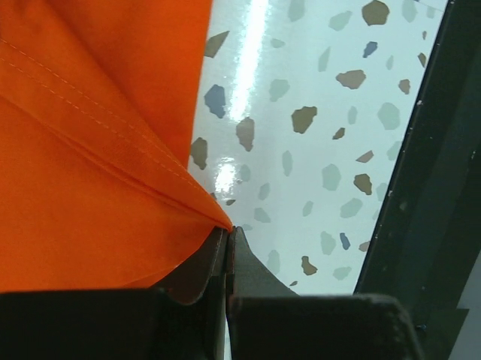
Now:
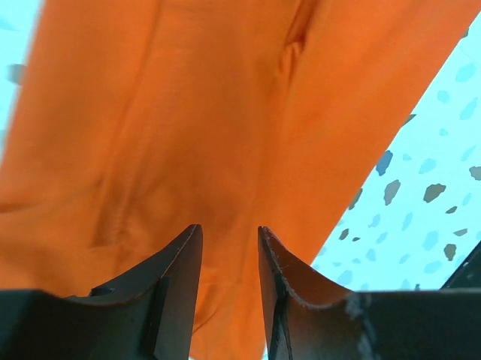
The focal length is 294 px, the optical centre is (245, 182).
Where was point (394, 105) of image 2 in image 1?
[187, 26]
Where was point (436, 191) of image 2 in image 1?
[306, 117]
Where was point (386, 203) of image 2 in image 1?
[247, 149]
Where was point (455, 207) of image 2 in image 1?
[342, 129]
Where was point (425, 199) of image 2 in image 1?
[296, 130]
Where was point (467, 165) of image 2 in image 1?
[330, 74]
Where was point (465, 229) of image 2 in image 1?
[370, 152]
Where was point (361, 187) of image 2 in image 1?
[203, 137]
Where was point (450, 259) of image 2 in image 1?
[369, 193]
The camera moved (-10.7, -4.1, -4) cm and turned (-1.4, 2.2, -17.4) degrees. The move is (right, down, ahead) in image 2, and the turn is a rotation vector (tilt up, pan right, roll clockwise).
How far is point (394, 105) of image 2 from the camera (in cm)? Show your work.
Match in image 1: (187, 26)
Lens distortion: small
Without the rotation = (187, 26) rotated by (1.4, -2.2, 17.4) degrees = (226, 4)
Parallax in x = 226 - 394 = -168 px
Pixels from centre = 226 - 245 = -19 px
Depth = (focal length × move right - pixels from centre × move ahead) / parallax = (294 × (-10.7) - (-19) × (-4)) / (-168) = (-3145.8 - 76) / (-168) = -3221.8 / (-168) = 19.2 cm
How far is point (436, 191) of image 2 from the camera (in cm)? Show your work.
Match in image 1: (306, 117)
Lens distortion: small
Without the rotation = (306, 117) rotated by (1.4, -2.2, 17.4) degrees = (312, 130)
Parallax in x = 312 - 436 = -124 px
Pixels from centre = 312 - 245 = 67 px
Depth = (focal length × move right - pixels from centre × move ahead) / parallax = (294 × (-10.7) - 67 × (-4)) / (-124) = (-3145.8 - (-268)) / (-124) = -2877.8 / (-124) = 23.2 cm
